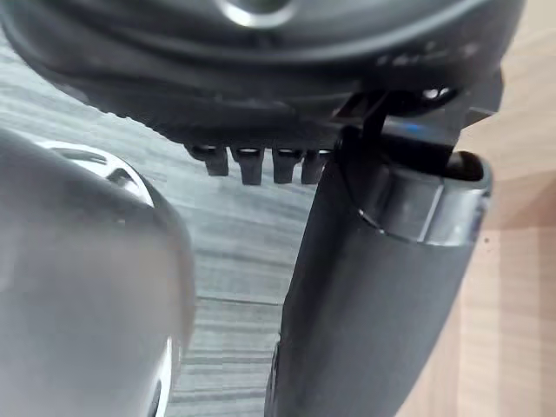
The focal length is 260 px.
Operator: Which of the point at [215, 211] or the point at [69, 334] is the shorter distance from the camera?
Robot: point at [69, 334]
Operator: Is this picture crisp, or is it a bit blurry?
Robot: It's rather soft and blurry, with little fine detail.
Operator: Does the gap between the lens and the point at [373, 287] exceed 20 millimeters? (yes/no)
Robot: yes
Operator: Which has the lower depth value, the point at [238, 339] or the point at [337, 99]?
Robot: point at [337, 99]
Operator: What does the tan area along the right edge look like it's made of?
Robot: It looks like wood or a wood-effect laminate.
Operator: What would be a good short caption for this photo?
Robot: Dark mechanical parts above a streaked grey surface
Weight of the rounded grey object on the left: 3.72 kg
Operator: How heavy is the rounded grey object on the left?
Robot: 3.72 kg
